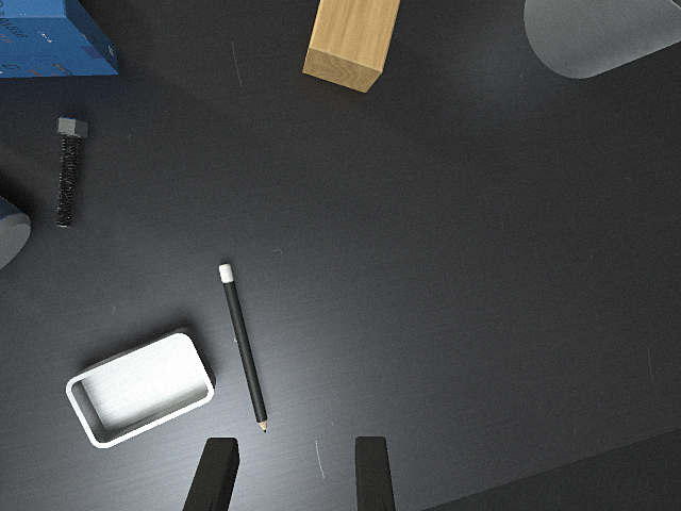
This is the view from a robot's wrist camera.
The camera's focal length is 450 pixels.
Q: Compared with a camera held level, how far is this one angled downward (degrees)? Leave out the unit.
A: 79
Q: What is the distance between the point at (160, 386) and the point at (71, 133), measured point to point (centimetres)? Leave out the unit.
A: 17.2
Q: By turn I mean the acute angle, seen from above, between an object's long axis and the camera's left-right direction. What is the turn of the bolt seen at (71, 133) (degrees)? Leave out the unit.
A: 84
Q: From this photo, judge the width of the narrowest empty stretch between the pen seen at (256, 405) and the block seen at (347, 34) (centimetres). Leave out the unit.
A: 14.2
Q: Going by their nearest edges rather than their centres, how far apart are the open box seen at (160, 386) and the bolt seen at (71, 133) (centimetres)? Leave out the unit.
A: 8.7
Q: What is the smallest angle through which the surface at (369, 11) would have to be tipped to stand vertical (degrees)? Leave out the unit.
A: 90
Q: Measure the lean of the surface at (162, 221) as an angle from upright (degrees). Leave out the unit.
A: 90
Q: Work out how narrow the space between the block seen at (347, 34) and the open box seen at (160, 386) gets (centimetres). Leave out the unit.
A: 19.3
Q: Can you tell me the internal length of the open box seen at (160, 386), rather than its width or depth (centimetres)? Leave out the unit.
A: 7.5
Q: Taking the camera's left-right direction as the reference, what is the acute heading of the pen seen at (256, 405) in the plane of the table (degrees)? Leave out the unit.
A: 78
